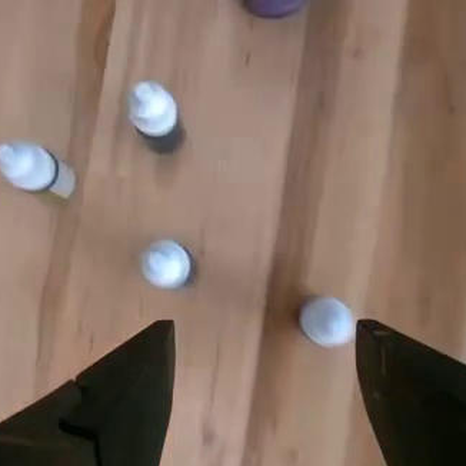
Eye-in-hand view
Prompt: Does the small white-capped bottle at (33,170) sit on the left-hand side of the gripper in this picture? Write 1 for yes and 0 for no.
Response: 1

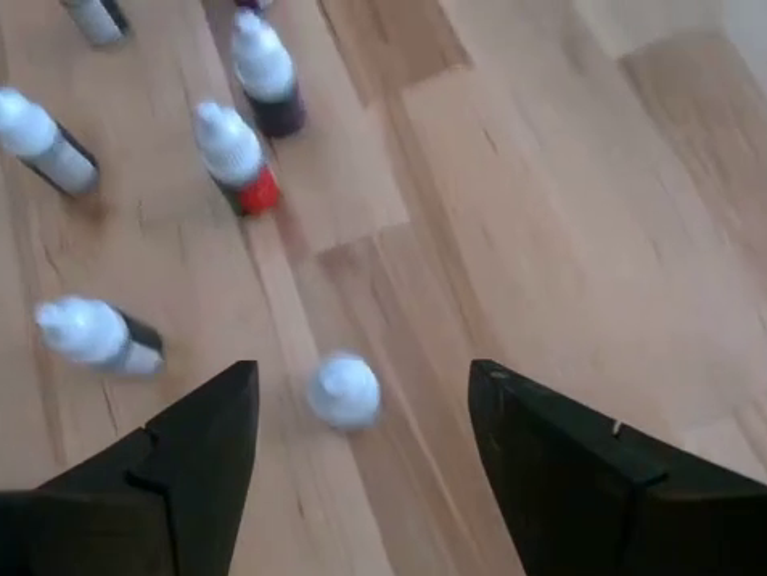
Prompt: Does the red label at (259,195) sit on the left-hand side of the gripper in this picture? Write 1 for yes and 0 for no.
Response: 1

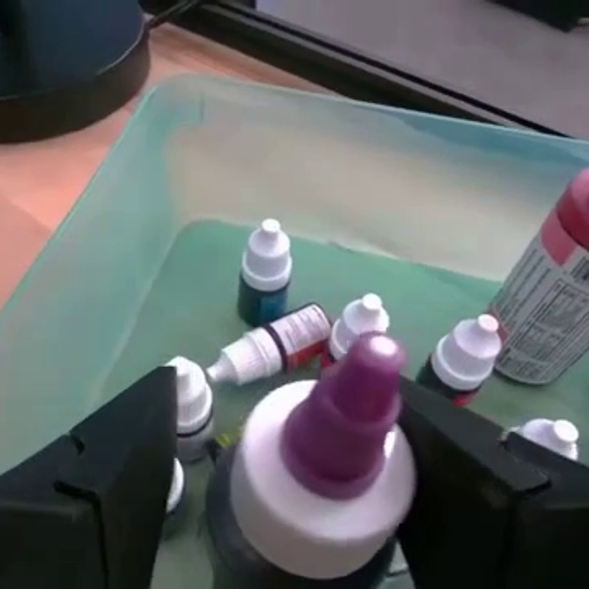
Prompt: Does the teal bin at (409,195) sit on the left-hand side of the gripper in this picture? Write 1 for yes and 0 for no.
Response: 0

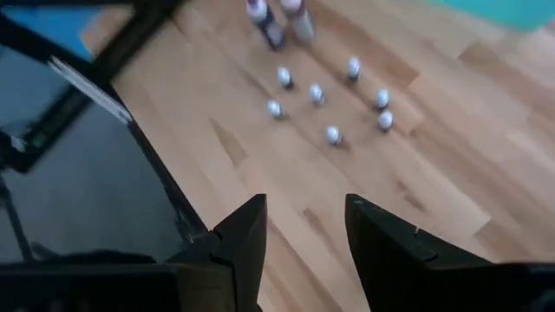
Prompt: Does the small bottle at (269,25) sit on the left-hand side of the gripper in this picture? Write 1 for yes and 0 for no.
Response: 1

